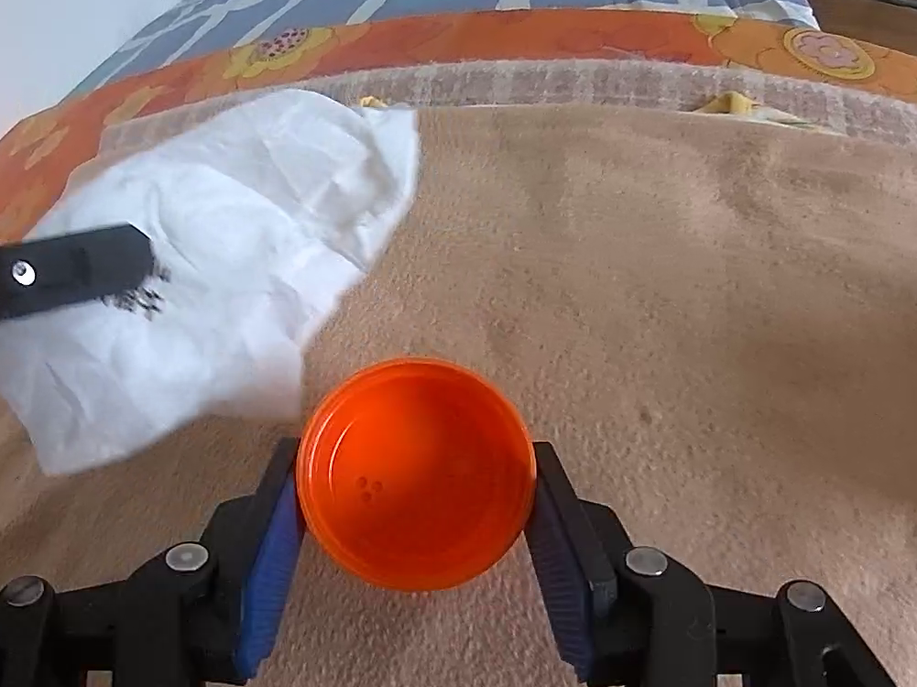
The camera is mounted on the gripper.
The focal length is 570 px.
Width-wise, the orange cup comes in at 46 millimeters.
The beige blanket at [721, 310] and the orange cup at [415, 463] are 102 millimeters apart.
